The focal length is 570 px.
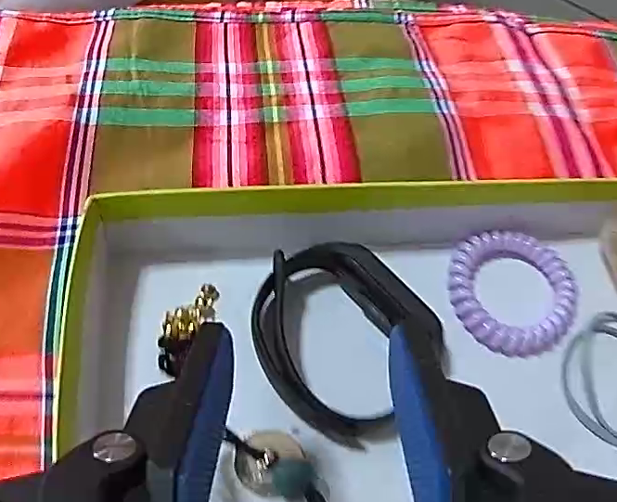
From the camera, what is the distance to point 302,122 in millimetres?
237

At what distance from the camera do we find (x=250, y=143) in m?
0.230

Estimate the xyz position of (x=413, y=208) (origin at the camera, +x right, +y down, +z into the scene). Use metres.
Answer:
(0.037, -0.015, 0.199)

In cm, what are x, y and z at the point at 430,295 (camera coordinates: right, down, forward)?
(4.4, 1.7, 20.3)

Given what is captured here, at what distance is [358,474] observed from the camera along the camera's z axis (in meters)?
0.167

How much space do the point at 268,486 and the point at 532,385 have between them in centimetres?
9.8

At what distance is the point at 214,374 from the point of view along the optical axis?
0.106 meters

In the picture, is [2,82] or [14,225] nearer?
[14,225]

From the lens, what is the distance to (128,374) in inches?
6.87

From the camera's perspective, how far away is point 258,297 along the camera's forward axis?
182 mm

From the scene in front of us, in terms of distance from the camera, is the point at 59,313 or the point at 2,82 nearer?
the point at 59,313

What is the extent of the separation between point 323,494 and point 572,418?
9.3 cm

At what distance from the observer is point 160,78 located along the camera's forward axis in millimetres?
238

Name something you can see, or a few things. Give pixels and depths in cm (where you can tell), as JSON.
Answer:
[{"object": "bead", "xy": [279, 482], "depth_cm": 15.5}, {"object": "purple coil hair tie", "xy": [513, 291]}, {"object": "black band", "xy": [318, 340]}]

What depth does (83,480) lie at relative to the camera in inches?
2.85

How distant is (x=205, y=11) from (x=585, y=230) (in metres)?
0.211

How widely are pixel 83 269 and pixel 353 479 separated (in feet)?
0.343

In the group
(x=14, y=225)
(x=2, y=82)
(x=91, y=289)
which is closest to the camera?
(x=91, y=289)
